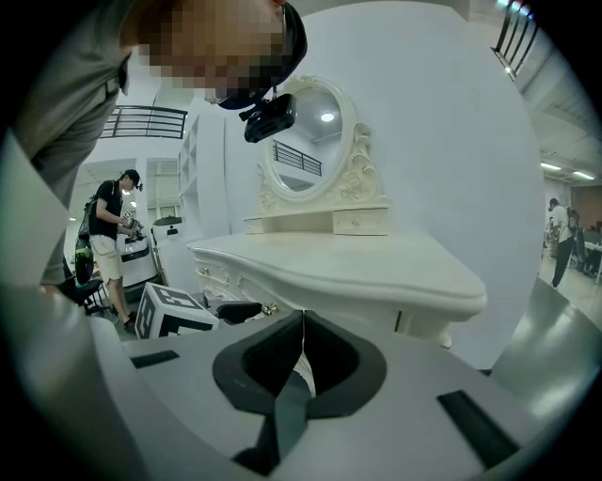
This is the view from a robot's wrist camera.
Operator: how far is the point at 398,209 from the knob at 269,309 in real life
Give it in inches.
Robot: 19.9 inches
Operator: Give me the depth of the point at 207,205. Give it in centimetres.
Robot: 101.1 centimetres
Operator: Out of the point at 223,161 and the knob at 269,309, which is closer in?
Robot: the knob at 269,309
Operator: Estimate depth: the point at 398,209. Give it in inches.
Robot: 17.5 inches
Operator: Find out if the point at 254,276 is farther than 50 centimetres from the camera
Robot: no
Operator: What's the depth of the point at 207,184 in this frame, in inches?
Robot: 39.1 inches
